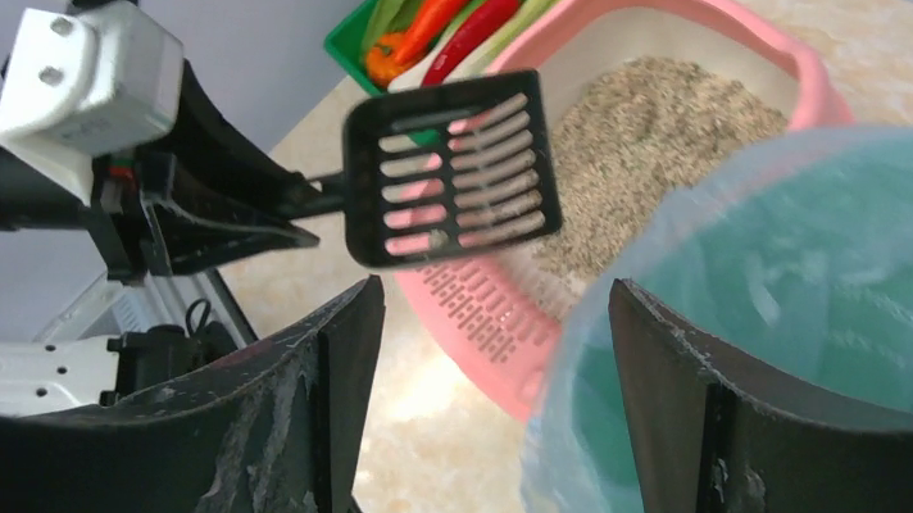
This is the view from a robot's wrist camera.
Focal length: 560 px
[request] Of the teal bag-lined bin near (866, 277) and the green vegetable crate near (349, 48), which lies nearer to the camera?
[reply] The teal bag-lined bin
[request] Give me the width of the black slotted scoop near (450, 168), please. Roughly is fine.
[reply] 11 centimeters
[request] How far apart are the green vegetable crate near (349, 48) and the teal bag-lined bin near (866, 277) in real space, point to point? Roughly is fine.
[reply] 63 centimeters
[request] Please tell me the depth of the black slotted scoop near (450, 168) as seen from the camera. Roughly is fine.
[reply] 31 centimeters
